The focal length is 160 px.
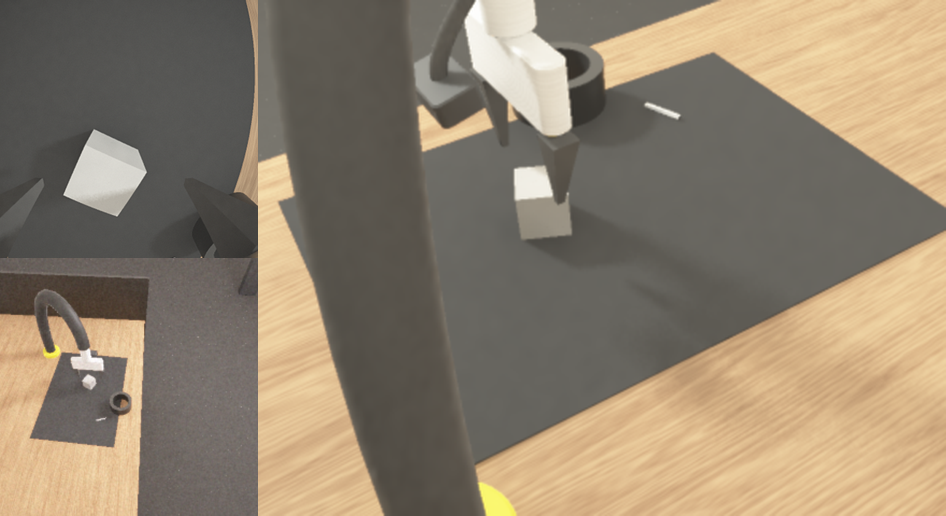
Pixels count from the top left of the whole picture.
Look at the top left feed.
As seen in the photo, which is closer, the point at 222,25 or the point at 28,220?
the point at 222,25

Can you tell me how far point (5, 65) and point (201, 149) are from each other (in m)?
0.226

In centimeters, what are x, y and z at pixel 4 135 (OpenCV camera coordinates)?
(-13.4, 0.8, 13.9)

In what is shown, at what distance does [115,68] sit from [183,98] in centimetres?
6.9

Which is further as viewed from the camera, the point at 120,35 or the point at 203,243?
the point at 203,243

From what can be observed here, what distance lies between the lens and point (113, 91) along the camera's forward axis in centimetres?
14.1

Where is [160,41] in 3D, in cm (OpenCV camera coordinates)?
(3.1, -8.0, 13.4)

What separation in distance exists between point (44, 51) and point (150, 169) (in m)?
0.157

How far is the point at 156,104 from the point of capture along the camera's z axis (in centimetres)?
14.7

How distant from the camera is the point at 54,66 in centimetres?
13.0

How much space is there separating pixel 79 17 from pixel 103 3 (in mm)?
27

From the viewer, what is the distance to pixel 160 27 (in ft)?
0.430

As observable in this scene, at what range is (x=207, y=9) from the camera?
0.422 feet

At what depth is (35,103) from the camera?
0.136 meters

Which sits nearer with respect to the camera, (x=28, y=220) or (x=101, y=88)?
(x=101, y=88)

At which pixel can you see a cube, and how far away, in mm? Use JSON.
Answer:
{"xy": [105, 174], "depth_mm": 108}

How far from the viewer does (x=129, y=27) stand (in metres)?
0.129

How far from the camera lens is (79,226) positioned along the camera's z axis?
17.2 centimetres
